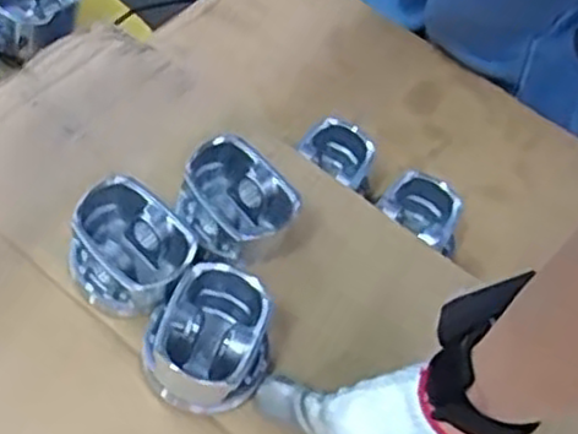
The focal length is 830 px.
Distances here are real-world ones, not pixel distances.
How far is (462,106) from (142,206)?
0.360m

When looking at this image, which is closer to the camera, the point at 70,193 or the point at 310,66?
the point at 70,193

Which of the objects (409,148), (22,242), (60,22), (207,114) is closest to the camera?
(22,242)

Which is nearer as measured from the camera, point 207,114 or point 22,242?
point 22,242

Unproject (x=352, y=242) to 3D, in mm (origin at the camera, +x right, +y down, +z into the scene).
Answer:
(44, 17, 591)

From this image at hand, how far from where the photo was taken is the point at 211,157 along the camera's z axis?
1.828ft

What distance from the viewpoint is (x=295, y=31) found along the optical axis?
76.5 cm

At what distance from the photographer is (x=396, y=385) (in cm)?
46.2

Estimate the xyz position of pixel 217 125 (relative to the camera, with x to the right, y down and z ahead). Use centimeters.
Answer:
(-5.3, -6.8, 62.0)

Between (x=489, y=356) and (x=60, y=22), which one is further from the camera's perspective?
(x=60, y=22)

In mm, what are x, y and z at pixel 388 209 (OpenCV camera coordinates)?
(75, -6, 632)

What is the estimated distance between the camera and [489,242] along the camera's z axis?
2.283 ft

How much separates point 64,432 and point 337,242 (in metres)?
0.224

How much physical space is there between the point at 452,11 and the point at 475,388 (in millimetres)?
433

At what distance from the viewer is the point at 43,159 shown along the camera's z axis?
556mm

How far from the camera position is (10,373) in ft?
1.557

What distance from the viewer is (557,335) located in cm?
37.3

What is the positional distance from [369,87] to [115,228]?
30.2 cm

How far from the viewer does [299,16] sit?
0.776m

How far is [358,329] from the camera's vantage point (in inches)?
21.60

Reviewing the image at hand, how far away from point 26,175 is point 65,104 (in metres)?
0.067

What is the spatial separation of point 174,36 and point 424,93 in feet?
0.751

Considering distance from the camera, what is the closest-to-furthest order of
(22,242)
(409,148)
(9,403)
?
(9,403) < (22,242) < (409,148)
